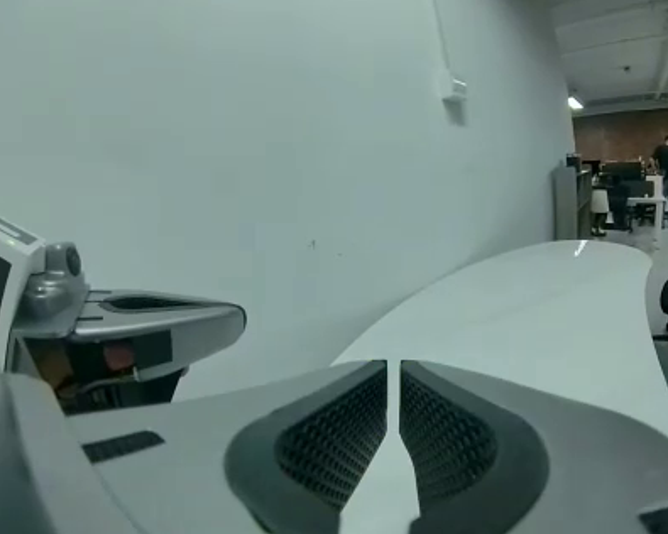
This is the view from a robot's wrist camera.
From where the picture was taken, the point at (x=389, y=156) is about 55.8 cm away.
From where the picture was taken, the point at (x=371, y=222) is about 56.6 cm away.
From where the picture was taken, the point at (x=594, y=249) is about 59.9 cm away.
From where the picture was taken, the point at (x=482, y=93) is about 68.9 cm away.
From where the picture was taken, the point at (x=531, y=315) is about 43.6 cm away.
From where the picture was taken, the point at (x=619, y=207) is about 184.0 cm away.
